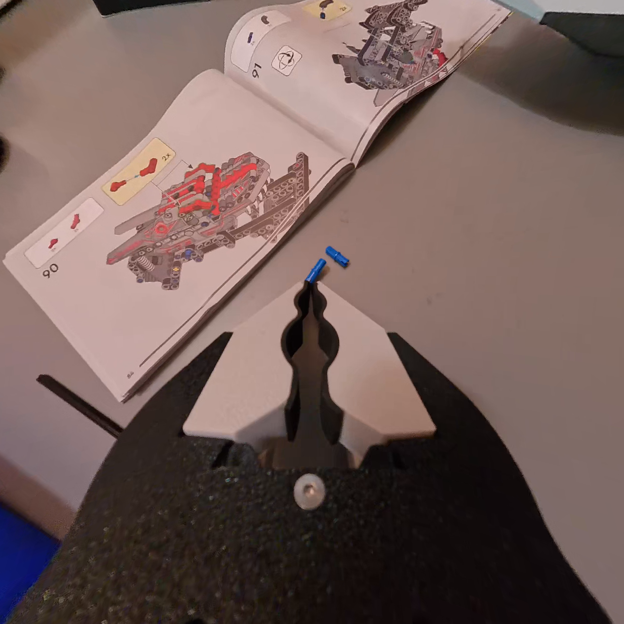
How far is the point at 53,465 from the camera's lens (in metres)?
0.137

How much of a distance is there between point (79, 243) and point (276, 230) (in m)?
0.127

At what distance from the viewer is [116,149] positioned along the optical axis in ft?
0.606

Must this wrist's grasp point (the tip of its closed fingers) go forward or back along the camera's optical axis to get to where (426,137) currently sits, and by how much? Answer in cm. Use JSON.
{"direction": "forward", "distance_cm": 2.2}

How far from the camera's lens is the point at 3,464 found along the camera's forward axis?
139 mm

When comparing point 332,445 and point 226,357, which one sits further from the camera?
point 332,445

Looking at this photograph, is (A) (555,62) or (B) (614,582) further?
(A) (555,62)

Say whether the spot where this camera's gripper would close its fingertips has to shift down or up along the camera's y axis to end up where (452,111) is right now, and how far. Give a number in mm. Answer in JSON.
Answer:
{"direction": "up", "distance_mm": 122}

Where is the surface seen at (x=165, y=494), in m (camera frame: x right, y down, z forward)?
(-0.029, 0.036, 0.052)

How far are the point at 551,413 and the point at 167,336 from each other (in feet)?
0.677

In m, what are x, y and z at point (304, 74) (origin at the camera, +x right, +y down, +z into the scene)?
(-0.005, -0.151, 0.167)

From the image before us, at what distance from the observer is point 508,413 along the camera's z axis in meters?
0.133

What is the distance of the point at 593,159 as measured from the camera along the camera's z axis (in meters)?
0.164

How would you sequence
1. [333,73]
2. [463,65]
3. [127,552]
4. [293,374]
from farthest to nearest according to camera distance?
[463,65]
[333,73]
[293,374]
[127,552]

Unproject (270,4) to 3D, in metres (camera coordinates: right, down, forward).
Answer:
(-0.034, -0.249, 0.212)

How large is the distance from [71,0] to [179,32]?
110 mm

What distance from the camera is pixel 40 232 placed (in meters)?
0.171

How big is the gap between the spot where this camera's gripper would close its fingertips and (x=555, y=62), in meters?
0.237

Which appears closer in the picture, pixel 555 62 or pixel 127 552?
pixel 127 552

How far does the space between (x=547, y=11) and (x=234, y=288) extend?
21.8 cm

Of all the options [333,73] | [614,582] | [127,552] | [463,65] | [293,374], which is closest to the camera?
[127,552]

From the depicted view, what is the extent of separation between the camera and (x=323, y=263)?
0.500ft

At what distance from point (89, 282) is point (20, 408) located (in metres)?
0.077

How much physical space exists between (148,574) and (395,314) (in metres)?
0.136

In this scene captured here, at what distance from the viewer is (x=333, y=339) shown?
0.099 metres

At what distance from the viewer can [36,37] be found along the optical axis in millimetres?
216

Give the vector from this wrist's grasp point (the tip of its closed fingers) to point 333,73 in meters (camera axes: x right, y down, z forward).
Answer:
(0.014, -0.135, 0.012)
